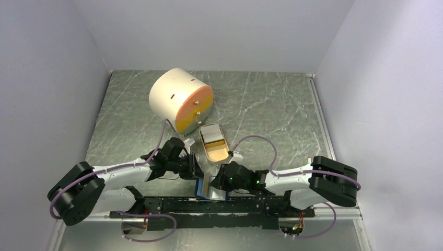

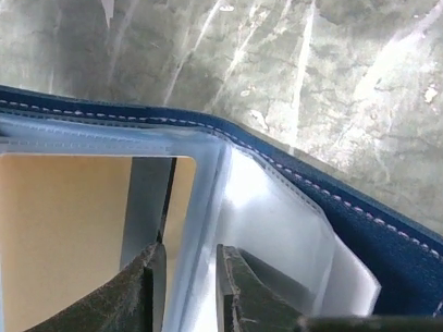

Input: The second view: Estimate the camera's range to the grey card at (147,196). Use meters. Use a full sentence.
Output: The camera sees the grey card at (147,196) at a depth of 0.153 meters.
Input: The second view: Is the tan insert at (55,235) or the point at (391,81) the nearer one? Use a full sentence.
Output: Between the tan insert at (55,235) and the point at (391,81), the lens is nearest to the point at (391,81).
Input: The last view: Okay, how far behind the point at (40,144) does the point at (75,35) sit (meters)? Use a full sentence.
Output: The depth gap between the point at (40,144) and the farther point at (75,35) is 0.056 meters.
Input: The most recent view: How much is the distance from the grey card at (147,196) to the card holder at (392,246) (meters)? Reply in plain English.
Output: Straight-line distance, the grey card at (147,196) to the card holder at (392,246): 0.077 meters.
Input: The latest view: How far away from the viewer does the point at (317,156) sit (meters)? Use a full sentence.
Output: The point at (317,156) has a depth from the camera of 0.125 meters.
